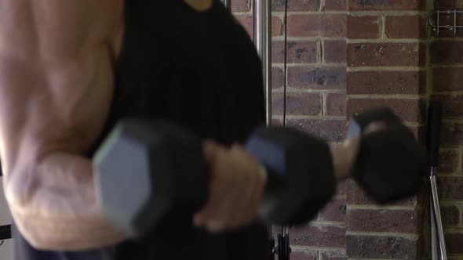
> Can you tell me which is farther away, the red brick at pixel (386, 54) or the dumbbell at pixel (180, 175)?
The red brick
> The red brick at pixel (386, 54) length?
About 0.21 m
